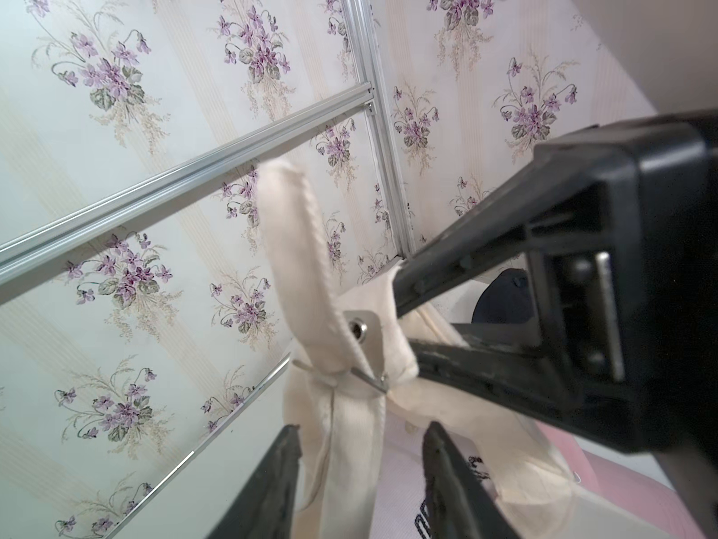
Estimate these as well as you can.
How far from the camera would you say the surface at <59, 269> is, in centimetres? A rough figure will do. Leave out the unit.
40
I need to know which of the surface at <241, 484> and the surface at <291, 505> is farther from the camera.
surface at <241, 484>
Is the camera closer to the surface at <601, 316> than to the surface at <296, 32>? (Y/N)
Y.
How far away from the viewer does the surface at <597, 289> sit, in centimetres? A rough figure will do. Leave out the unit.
6
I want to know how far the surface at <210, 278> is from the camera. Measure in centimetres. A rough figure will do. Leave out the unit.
54
